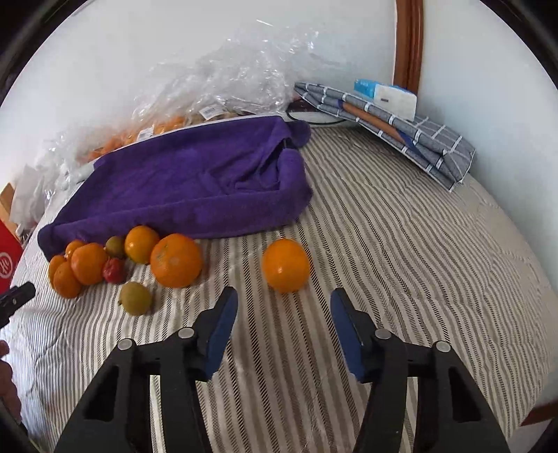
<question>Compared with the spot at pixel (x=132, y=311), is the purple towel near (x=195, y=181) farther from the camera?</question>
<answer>yes</answer>
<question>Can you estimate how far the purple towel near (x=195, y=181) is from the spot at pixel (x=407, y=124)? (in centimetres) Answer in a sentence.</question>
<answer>They're about 28.3 centimeters apart.</answer>
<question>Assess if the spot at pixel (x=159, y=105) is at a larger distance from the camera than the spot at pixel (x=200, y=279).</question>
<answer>yes</answer>
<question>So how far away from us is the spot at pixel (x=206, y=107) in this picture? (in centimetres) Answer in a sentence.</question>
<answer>That's 35.0 centimeters.</answer>
